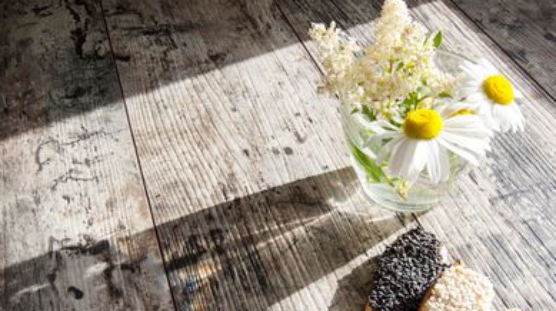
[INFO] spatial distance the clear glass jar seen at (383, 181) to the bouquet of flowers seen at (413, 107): 56 millimetres
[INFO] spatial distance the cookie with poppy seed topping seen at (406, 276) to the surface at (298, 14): 261 millimetres
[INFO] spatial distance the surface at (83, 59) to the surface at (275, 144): 160 millimetres
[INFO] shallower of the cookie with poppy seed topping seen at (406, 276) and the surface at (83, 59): the cookie with poppy seed topping seen at (406, 276)
